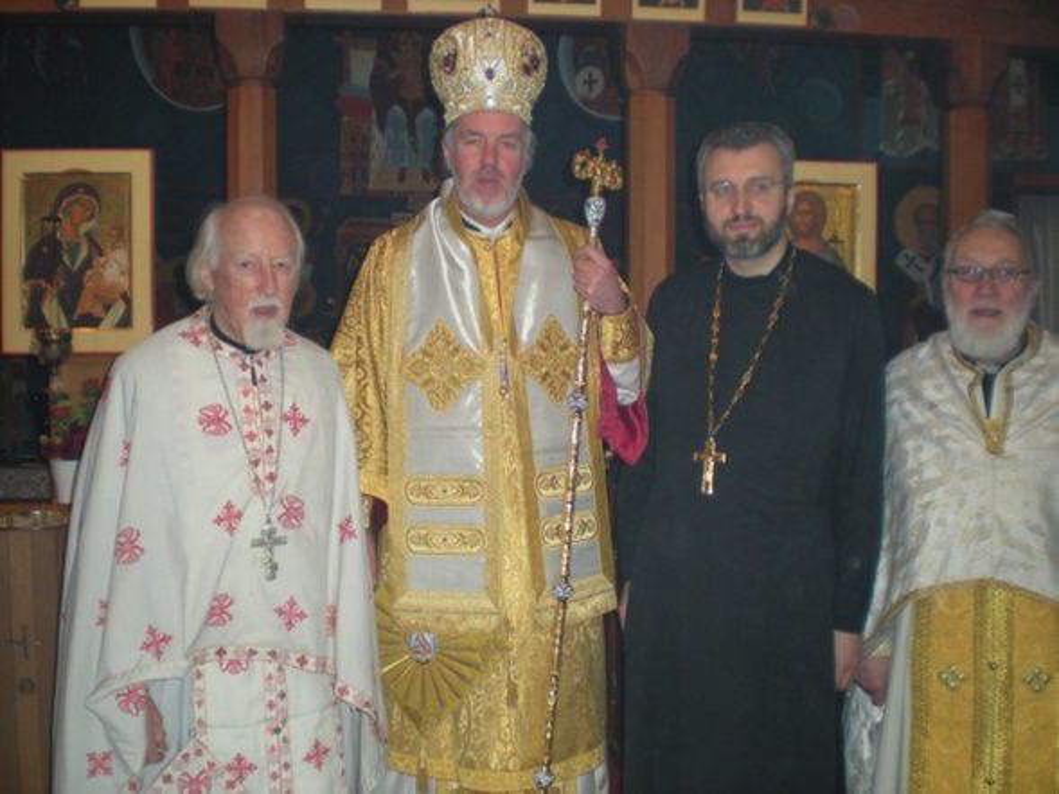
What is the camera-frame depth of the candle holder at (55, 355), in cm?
416.0
